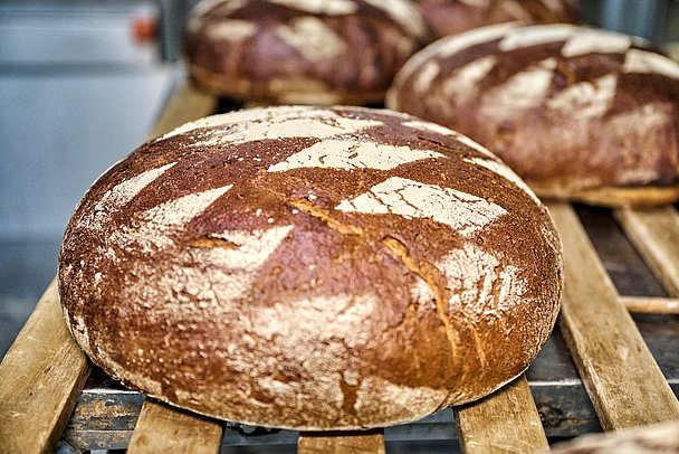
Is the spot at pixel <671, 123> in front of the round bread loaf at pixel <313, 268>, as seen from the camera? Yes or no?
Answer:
No
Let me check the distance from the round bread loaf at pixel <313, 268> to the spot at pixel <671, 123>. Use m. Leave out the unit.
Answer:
0.468
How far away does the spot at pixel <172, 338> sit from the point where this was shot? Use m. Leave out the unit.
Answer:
0.744
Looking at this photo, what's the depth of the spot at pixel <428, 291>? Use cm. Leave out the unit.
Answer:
74.3
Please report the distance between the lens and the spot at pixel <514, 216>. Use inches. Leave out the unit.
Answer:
31.7
